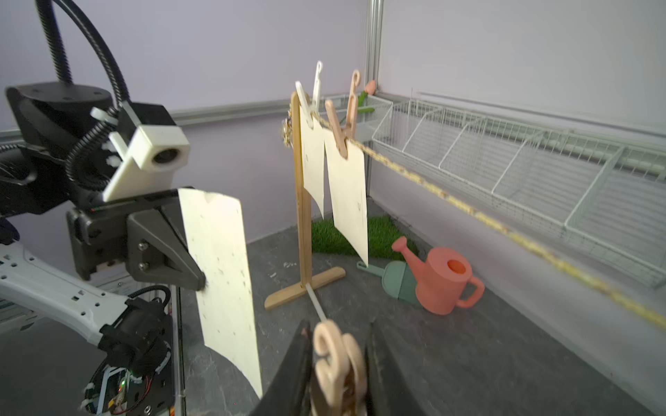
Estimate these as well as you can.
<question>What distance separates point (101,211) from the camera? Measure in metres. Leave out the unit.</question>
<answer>0.181</answer>
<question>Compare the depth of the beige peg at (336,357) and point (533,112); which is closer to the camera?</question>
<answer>beige peg at (336,357)</answer>
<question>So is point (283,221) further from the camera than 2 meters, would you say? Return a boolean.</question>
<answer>False</answer>
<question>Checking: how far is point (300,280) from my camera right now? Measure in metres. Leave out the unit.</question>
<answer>0.642</answer>
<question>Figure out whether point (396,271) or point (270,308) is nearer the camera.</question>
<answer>point (270,308)</answer>
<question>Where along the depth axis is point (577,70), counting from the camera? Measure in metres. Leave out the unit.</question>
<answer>0.403</answer>
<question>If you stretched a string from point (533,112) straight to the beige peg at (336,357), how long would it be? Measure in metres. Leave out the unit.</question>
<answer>0.596</answer>
